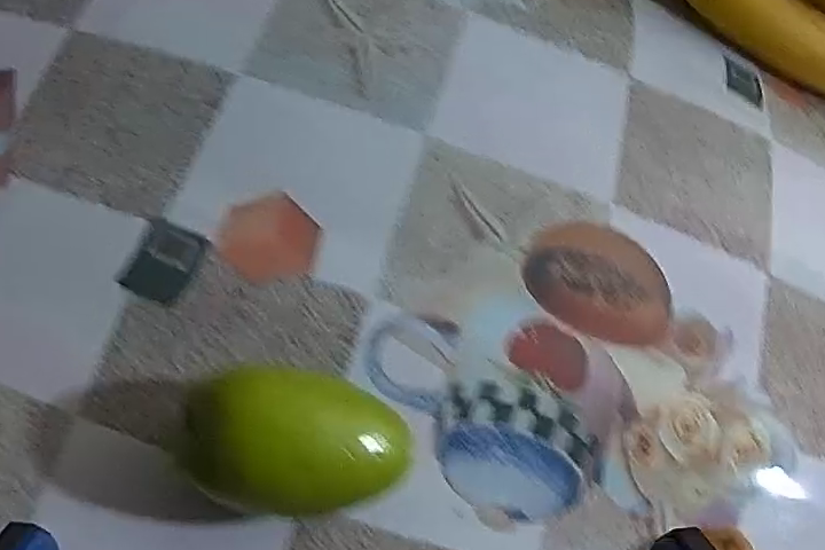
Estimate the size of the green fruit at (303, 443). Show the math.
Actual span ≈ 5.4 cm
Edges: (183, 428), (410, 458)
Apparent span = √((410 − 183)² + (458 − 428)²) = 229 px
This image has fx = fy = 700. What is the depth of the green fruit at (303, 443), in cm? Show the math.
Distance = focal length × actual span ÷ apparent span = 700 × 5.4 ÷ 229 = 16.5 cm
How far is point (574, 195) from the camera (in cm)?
22.5
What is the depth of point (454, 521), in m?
0.185
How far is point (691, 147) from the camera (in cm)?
23.8
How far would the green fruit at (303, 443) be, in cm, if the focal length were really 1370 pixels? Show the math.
Distance = focal length × actual span ÷ apparent span = 1370 × 5.4 ÷ 229 = 32.3 cm
